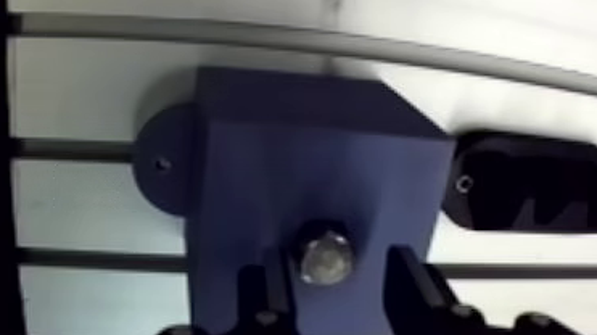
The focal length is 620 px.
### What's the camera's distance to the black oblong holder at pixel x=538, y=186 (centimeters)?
24.2 cm

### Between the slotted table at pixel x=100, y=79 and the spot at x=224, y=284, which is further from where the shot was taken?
The slotted table at pixel x=100, y=79

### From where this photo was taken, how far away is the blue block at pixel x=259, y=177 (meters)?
0.171 m

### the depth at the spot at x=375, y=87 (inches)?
9.0 in

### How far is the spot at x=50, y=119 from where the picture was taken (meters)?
0.226 m

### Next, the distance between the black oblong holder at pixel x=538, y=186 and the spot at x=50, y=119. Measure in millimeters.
197 mm

